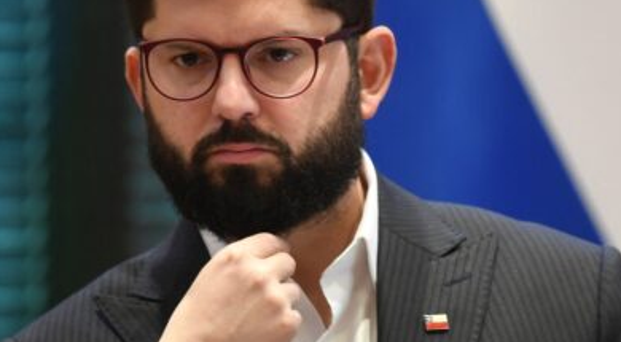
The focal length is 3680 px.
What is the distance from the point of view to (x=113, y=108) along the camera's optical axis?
822 cm

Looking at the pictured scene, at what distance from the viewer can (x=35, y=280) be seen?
847 centimetres

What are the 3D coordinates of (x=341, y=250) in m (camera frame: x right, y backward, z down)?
(0.05, -5.49, 0.12)

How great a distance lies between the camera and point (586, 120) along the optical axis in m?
6.10

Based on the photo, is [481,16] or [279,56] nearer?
[279,56]

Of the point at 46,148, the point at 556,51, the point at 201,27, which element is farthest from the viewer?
the point at 46,148

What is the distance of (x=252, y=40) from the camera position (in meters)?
4.98

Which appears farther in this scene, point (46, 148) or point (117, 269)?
point (46, 148)

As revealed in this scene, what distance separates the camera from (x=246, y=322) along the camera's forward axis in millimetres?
4989

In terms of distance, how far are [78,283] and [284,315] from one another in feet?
11.2

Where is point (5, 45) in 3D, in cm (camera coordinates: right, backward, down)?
(-70, -849, -29)

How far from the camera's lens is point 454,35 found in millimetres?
6268

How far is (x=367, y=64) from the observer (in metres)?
5.43

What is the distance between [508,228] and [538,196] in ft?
2.58

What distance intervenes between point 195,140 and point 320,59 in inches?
8.5

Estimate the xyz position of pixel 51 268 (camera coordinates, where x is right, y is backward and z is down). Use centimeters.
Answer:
(-59, -839, 22)

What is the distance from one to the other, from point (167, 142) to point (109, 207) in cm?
319

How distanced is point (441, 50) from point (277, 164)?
1314 mm

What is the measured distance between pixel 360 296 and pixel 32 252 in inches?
124

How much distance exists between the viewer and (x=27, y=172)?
8.48 metres

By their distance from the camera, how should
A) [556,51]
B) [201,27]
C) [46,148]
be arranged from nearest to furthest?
[201,27] < [556,51] < [46,148]

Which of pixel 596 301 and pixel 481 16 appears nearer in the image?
pixel 596 301

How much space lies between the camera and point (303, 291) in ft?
17.8
